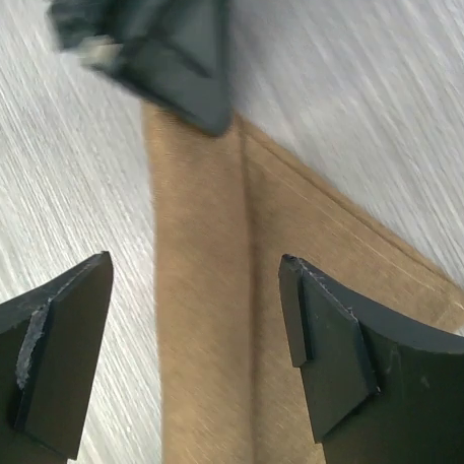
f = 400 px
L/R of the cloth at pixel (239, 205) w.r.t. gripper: Right
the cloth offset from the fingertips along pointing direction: 65mm
